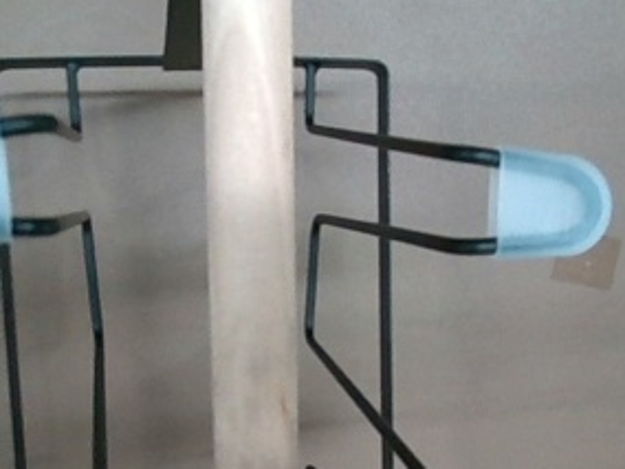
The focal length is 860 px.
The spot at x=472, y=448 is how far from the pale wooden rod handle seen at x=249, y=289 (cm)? Around 28.1 centimetres.
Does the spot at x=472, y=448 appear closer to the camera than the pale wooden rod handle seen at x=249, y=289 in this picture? No.
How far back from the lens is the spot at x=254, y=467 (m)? I'd estimate 0.128 metres.
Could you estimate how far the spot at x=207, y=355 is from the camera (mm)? The spot at x=207, y=355 sits about 354 millimetres away.
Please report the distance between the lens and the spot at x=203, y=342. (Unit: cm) Close to 35.3 centimetres.
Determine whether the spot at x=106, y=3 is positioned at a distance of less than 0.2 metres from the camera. No.
